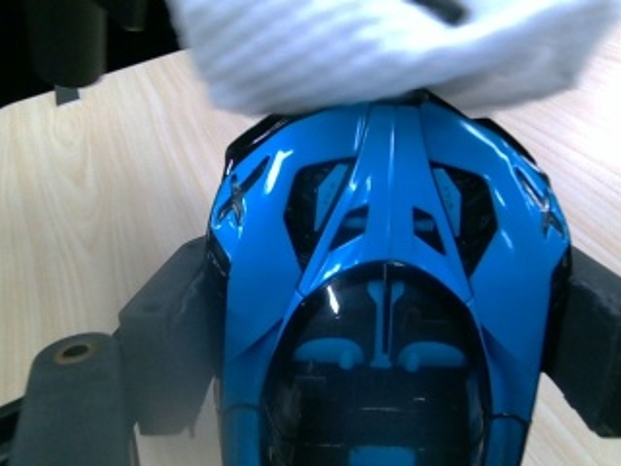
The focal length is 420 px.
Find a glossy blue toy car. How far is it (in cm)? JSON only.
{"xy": [389, 241], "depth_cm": 6.7}
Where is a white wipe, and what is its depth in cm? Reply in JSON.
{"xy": [292, 55], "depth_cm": 8.2}
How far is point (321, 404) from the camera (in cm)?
7.1
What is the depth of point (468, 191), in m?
0.07
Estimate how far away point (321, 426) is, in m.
0.07
